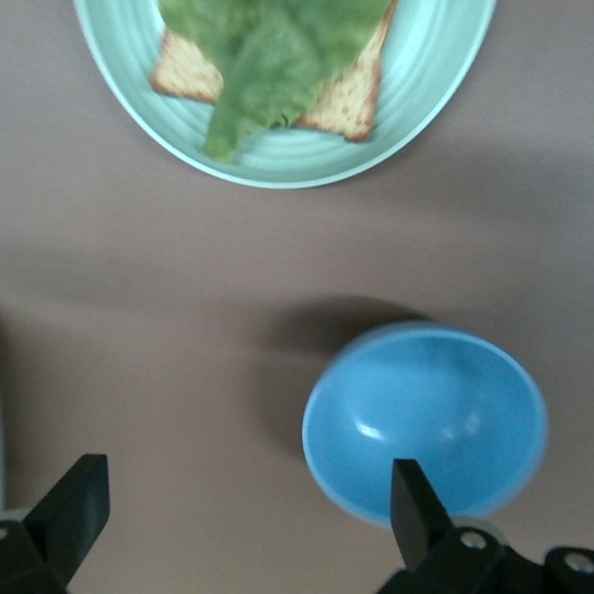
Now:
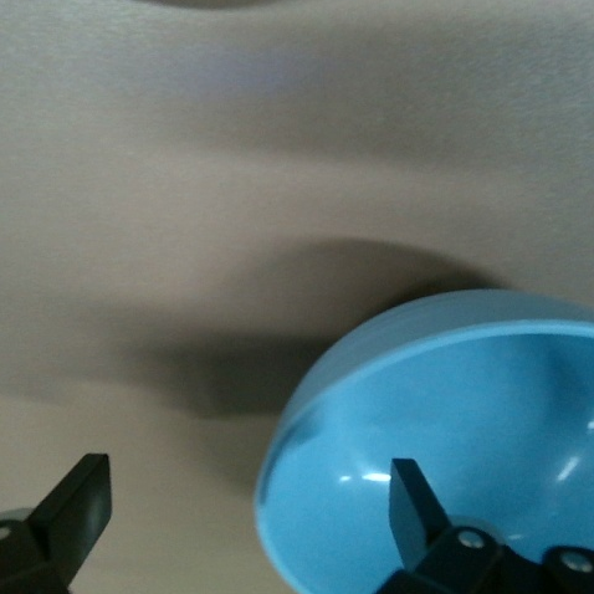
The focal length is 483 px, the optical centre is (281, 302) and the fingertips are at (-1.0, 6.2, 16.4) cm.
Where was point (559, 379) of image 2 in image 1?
[468, 371]
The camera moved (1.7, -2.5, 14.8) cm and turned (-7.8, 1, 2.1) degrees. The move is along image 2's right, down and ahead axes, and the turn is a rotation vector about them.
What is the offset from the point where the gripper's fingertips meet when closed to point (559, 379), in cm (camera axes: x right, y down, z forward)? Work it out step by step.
Match in image 1: (468, 371)
Lens distortion: small
Corrected for the turn = (468, 371) rotated by (7.8, -1, -2.1) degrees = (458, 298)
Disparity in x = 458 - 559 = -101 px
Pixels from centre = 458 - 281 = 177 px
Depth = (focal length * move right - pixels from centre * move ahead) / disparity = (483 * 1.7 - 177 * 14.8) / (-101) = (821.1 - 2619.6) / (-101) = -1798.5 / (-101) = 17.8 cm
Right of the camera ≈ 10.4 cm
Down from the camera ≈ 2.9 cm
Offset = (right, down, depth) - fingertips = (10.4, 2.9, 17.8) - (-1.0, 6.2, 16.4) = (11.4, -3.3, 1.4) cm
Would the fingertips close on that exact spot? no
